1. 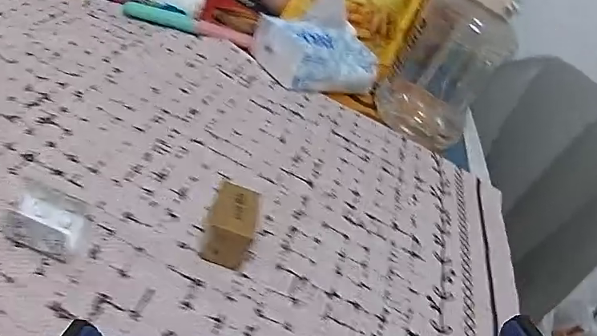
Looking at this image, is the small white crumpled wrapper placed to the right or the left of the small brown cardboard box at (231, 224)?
left
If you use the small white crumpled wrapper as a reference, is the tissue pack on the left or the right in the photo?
right
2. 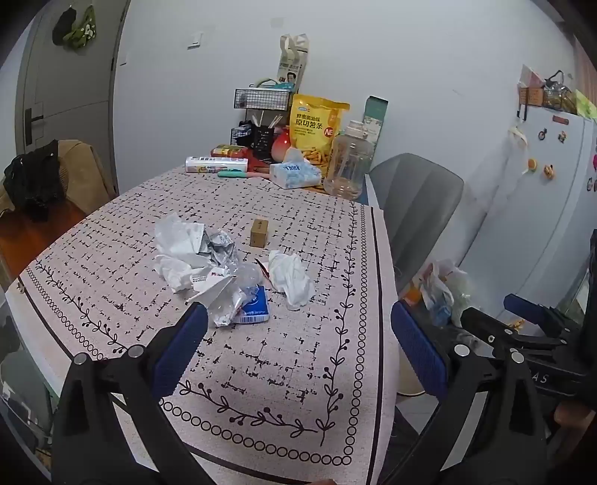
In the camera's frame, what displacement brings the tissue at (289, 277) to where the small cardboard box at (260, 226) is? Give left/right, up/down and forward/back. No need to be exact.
left by 0.05 meters, up by 0.07 meters and forward by 0.10 meters
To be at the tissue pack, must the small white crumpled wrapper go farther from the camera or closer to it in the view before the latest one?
farther
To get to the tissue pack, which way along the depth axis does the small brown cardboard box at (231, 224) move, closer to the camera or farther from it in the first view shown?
farther
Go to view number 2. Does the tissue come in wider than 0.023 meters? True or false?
true
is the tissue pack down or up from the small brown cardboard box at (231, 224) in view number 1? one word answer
up
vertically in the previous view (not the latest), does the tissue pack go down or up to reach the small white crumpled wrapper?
down
